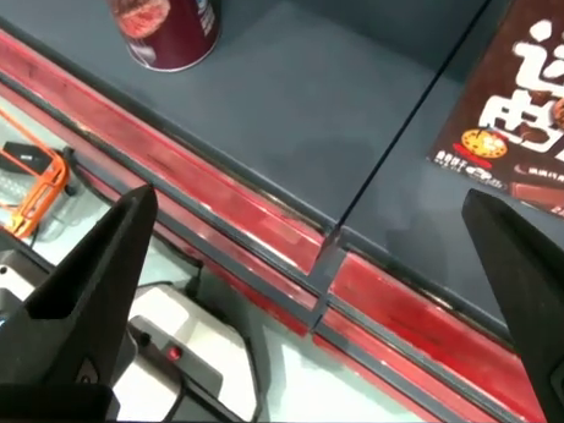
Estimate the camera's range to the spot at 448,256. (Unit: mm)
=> Roughly 224 millimeters
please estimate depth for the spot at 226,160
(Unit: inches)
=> Roughly 9.9 inches
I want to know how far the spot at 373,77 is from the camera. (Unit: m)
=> Roughly 0.256 meters
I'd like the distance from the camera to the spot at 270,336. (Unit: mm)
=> Roughly 1130 millimeters
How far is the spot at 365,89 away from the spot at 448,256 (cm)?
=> Roughly 11.4 centimeters
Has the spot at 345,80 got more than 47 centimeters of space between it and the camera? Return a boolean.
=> False
